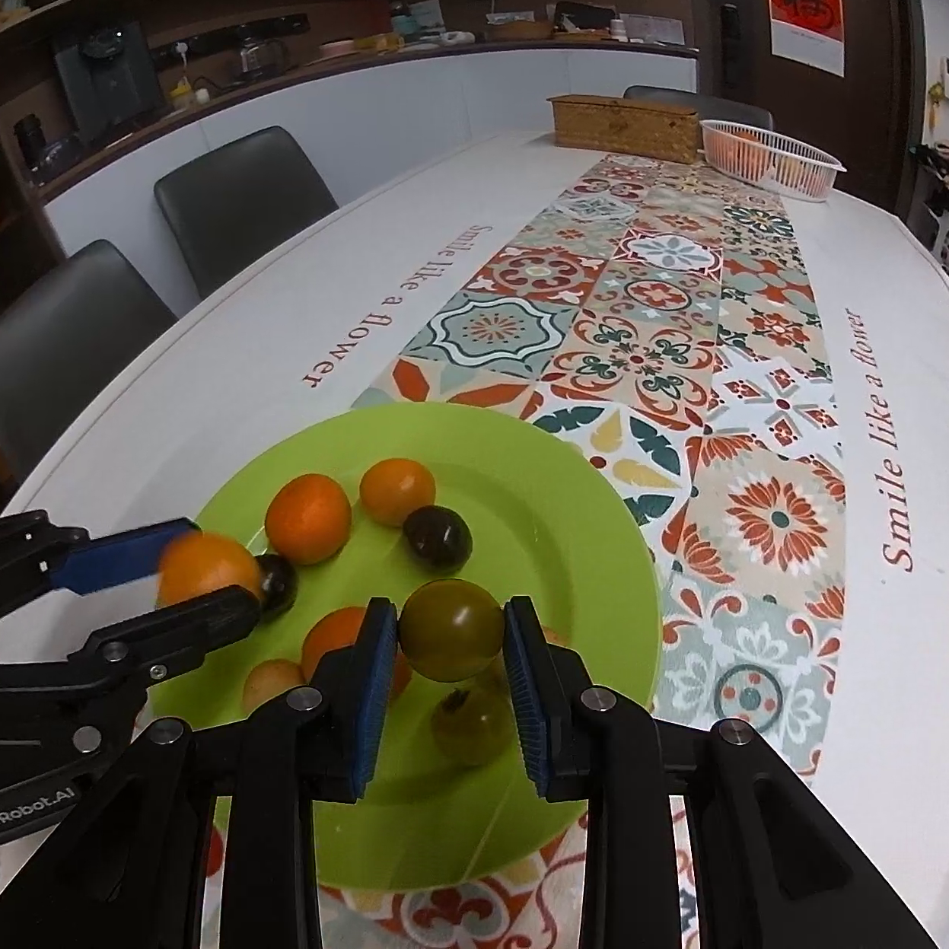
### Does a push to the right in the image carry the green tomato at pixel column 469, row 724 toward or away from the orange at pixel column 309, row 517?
Away from.

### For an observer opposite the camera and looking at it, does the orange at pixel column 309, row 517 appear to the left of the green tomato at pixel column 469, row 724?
No.

